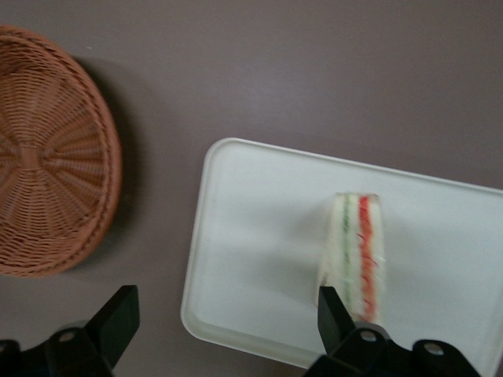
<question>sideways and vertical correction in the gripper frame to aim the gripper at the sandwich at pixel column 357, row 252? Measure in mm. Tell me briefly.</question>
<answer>The gripper should go 116 millimetres right and 29 millimetres down.</answer>
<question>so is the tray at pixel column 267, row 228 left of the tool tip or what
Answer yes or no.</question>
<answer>No</answer>
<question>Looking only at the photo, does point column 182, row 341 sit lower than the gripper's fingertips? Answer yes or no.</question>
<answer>Yes.</answer>
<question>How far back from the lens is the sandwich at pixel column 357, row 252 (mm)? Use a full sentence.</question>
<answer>In camera coordinates, the sandwich at pixel column 357, row 252 has a depth of 300 millimetres.</answer>
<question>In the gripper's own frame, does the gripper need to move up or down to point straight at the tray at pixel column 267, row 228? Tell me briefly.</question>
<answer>The gripper should go down.</answer>
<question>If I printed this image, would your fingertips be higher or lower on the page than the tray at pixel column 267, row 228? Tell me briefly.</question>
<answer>The fingertips are lower in the image.</answer>
